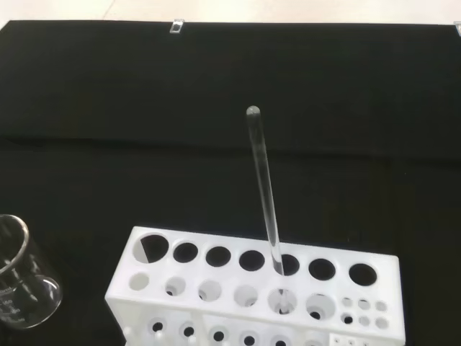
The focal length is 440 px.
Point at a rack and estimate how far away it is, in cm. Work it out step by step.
Pixel: (251, 285)
Edges: (109, 286), (400, 286)
Apparent size = 400 − 109 = 291 px
Physical size ≈ 22.9 cm
Distance = focal length × physical size ÷ apparent size = 440 × 22.9 ÷ 291 = 34.6 cm
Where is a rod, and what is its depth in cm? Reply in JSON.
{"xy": [264, 195], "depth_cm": 29.3}
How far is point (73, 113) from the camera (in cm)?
65.4
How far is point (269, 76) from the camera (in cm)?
69.2
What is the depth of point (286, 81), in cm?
67.8
